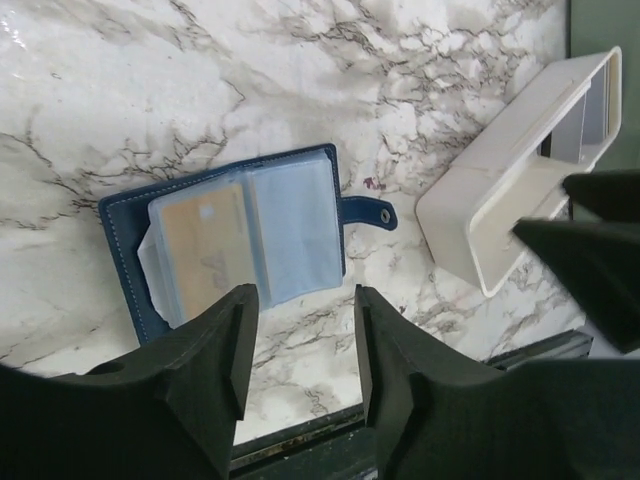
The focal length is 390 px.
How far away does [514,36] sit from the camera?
0.369 meters

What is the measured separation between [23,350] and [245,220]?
5.24 inches

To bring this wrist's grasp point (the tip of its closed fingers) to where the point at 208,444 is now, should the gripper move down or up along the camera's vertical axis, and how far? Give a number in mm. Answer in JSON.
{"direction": "down", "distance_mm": 24}

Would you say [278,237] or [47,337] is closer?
[47,337]

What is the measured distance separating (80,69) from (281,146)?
0.115m

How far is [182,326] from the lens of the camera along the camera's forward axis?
9.9 cm

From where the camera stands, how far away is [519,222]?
0.220m

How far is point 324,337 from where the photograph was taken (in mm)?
324

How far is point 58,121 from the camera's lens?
0.598 feet

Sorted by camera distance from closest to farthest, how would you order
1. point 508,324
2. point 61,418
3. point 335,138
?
point 61,418 < point 335,138 < point 508,324

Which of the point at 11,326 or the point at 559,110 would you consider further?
the point at 559,110

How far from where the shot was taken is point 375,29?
274 millimetres

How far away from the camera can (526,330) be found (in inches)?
22.22

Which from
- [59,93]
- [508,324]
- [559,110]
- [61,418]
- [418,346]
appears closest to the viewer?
[61,418]

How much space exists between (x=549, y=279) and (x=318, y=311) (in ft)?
1.370

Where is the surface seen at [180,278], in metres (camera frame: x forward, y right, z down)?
(0.209, -0.076, 0.018)

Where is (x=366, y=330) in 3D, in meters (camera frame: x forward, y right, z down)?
(0.112, 0.012, 0.024)

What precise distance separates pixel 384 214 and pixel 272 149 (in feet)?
0.290

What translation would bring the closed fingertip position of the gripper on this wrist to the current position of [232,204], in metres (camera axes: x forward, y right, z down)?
(0.080, -0.046, -0.042)

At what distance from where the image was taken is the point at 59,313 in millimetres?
204

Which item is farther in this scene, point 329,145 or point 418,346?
point 329,145

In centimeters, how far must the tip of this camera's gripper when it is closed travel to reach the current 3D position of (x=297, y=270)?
12.4

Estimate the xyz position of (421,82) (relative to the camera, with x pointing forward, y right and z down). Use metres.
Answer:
(0.314, 0.079, -0.131)

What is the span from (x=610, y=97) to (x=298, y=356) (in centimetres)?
40.7

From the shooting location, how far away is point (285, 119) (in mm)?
251

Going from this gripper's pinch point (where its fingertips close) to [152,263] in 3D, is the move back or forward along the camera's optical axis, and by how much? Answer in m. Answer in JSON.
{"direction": "forward", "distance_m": 0.048}

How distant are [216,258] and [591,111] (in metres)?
0.409
